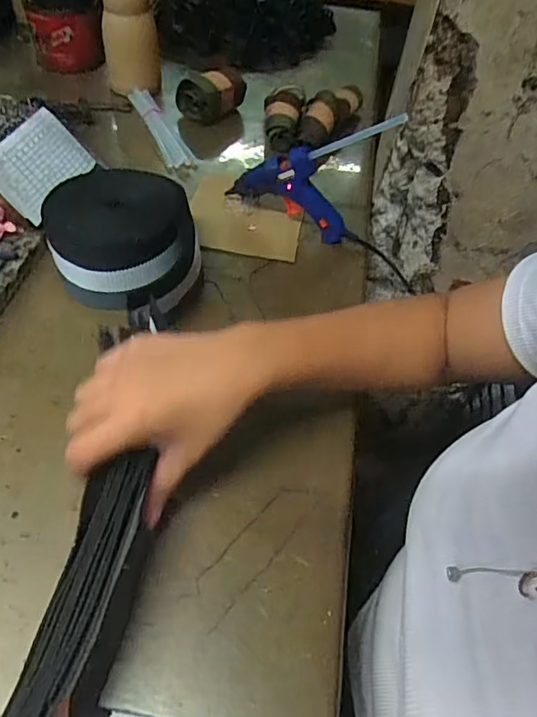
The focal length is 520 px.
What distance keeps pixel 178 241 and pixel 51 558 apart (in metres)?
0.286

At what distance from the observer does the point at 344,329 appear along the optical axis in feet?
1.176

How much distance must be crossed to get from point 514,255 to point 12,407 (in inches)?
19.86

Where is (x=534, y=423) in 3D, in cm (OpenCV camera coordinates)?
(13.2, 3.2, 26.0)

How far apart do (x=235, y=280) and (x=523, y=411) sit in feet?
1.066

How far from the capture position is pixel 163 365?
312 millimetres

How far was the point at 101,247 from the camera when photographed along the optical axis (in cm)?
45.7

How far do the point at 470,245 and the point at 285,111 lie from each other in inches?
12.79

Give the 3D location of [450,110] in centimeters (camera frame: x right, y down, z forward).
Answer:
(15.6, -21.4, 44.3)

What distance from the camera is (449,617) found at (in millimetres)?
249

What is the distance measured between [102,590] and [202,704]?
98 mm

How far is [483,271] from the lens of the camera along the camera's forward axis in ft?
1.859

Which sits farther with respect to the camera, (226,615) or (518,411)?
(226,615)

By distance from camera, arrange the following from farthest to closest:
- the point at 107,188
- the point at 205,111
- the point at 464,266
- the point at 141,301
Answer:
1. the point at 205,111
2. the point at 464,266
3. the point at 107,188
4. the point at 141,301

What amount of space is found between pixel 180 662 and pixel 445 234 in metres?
0.451

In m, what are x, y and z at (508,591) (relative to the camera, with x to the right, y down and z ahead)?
(0.105, 0.102, 0.231)

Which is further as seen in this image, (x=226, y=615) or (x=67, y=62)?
(x=67, y=62)

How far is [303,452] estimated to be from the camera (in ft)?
1.355

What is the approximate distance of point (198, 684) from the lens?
31.8 centimetres

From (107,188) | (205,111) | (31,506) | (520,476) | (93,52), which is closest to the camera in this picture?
(520,476)

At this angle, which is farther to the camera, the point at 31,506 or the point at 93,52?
the point at 93,52

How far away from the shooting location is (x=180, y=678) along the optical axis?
1.041ft

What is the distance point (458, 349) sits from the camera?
0.382 meters
